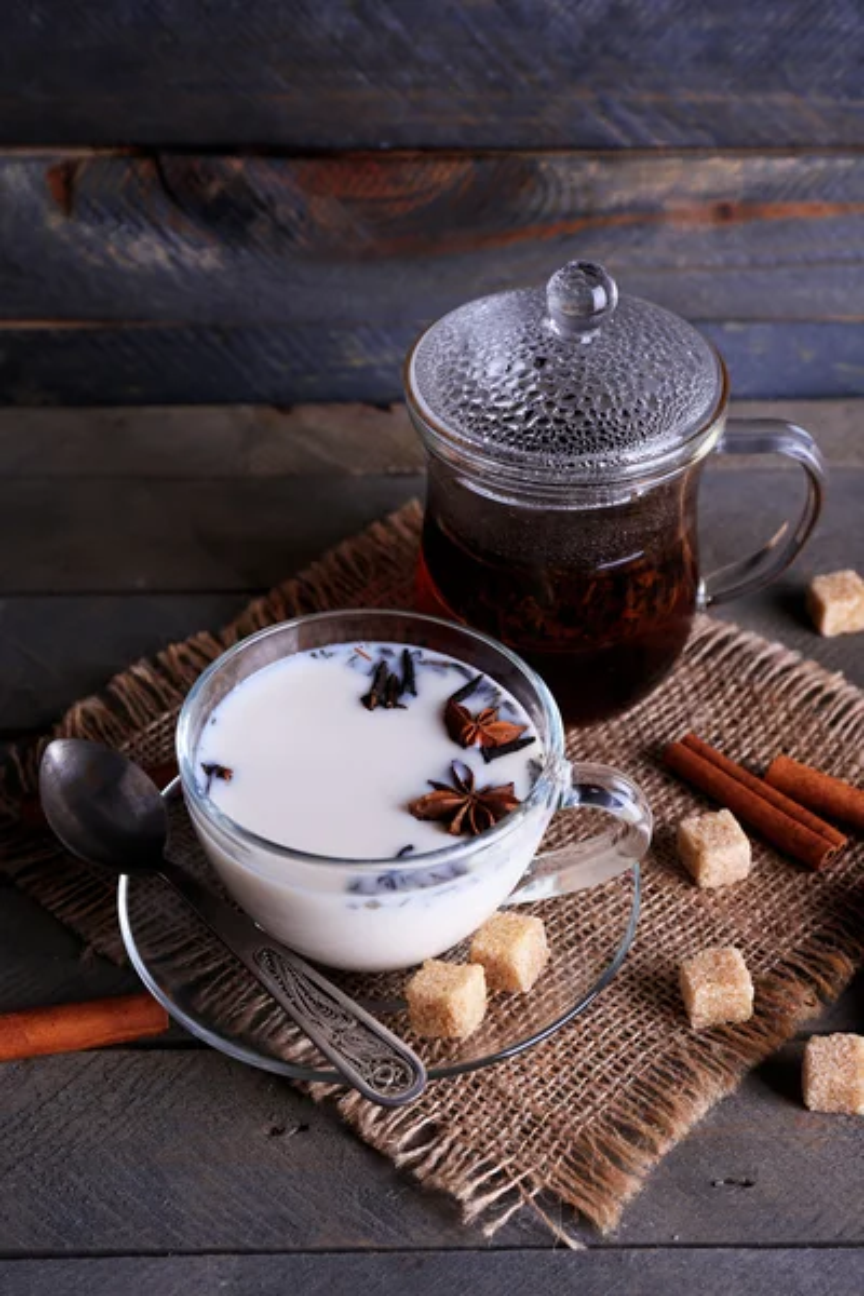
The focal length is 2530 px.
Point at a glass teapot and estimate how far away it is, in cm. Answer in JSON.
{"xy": [582, 482], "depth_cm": 68.6}
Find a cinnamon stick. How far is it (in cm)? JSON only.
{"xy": [752, 804], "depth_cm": 72.7}
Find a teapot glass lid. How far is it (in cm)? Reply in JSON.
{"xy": [567, 379], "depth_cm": 70.1}
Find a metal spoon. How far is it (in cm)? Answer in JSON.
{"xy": [139, 839], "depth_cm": 68.8}
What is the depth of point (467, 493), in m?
0.713
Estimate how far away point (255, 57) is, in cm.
83.8
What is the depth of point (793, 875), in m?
0.714
